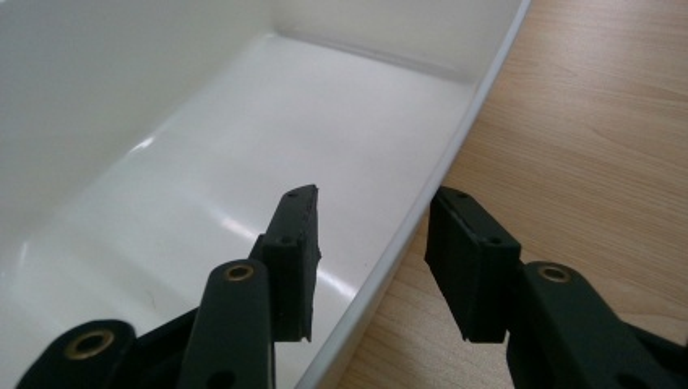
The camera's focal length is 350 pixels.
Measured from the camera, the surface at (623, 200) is 181 millimetres away.
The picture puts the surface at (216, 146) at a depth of 222 millimetres.
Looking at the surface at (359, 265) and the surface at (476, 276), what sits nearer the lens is the surface at (476, 276).
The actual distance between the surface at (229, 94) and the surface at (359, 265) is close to 158 millimetres.
